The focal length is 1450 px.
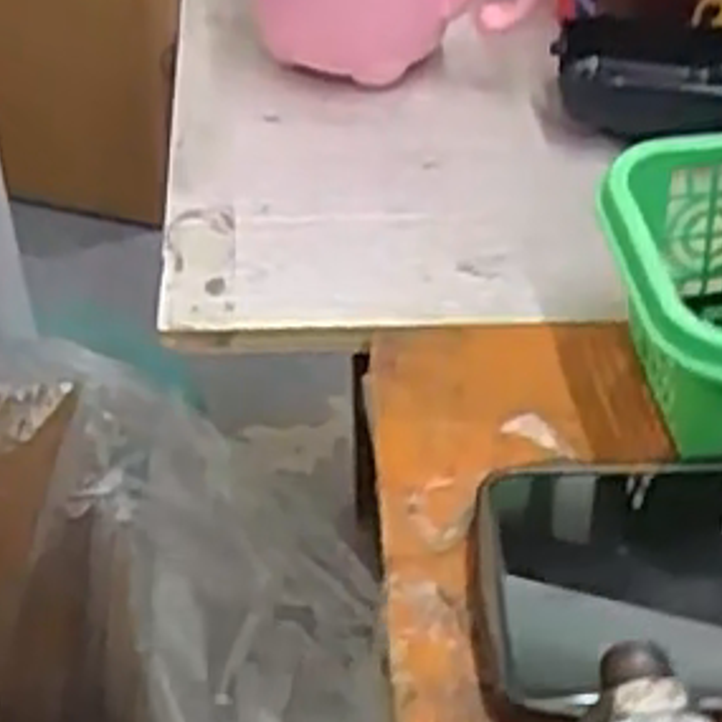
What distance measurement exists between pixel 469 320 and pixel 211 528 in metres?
0.298

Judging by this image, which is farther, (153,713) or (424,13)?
(153,713)

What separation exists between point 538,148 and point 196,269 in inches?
5.30

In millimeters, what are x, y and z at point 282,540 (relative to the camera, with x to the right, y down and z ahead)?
(-43, 98, 789)

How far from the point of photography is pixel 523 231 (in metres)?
0.481

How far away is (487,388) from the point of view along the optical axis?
418 mm

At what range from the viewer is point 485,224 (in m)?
0.486

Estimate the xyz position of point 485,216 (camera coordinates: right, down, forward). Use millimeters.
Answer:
(42, -48, 490)

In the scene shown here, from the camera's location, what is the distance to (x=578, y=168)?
0.495 m

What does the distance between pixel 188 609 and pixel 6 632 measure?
32.4cm

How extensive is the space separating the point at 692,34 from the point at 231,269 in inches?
7.75

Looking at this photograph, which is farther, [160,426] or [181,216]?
[160,426]

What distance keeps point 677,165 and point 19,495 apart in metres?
0.510

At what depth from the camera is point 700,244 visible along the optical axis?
42.7 centimetres

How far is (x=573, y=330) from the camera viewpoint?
1.440 ft

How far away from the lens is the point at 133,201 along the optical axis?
1612 mm

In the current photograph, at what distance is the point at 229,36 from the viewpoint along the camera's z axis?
559 mm

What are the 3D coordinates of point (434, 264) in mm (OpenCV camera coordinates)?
(24, -31, 472)

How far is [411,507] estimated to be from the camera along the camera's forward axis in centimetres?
38.4

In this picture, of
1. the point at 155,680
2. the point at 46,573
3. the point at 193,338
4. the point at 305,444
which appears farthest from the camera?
the point at 305,444

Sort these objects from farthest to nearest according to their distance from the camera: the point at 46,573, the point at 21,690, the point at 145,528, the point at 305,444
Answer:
the point at 305,444
the point at 21,690
the point at 46,573
the point at 145,528

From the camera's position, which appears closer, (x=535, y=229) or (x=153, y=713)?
(x=535, y=229)

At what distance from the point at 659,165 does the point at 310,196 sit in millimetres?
136
